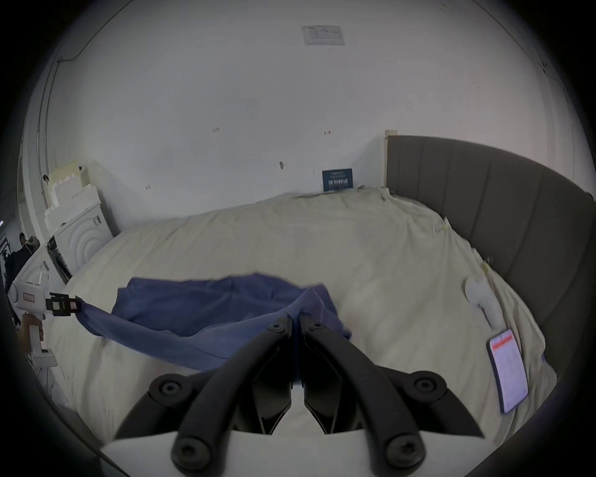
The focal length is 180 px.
Input: How far away from the viewer does the point at [187, 135] sit?
Output: 792 millimeters
Input: How far away from the viewer does the point at [385, 322] sit?
Output: 262 millimeters
Input: How far away from the viewer does the point at [369, 97] sit?
Output: 716 millimeters
Input: How far away from the viewer does the point at [172, 229] sit?
Output: 788 millimeters
Input: How far away from the viewer does the point at [218, 133] sit?
Output: 808 millimeters
Input: How far away from the viewer does the point at [418, 104] sit?
Output: 700 millimeters
Input: Distance of the point at [447, 215] from the lens?
Output: 429 millimeters
Input: Distance of the point at [187, 135] relative to the point at [385, 322]?
Output: 1222 millimeters
